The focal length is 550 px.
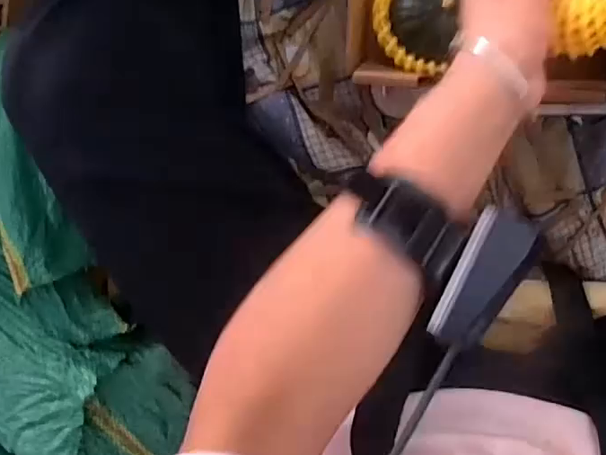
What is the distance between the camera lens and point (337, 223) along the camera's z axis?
0.273 m

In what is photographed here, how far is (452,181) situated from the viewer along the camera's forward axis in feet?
0.894

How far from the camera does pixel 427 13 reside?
0.365 m

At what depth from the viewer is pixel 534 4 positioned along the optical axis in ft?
0.912

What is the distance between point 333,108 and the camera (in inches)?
21.44

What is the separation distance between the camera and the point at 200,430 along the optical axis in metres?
0.253

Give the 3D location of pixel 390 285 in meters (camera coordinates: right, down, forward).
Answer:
(0.042, 0.028, 0.268)

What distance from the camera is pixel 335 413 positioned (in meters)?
0.276

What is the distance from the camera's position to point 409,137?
28.0 cm

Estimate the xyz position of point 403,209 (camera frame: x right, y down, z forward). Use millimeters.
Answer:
(49, -9, 265)

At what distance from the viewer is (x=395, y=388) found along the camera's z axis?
31.7 centimetres
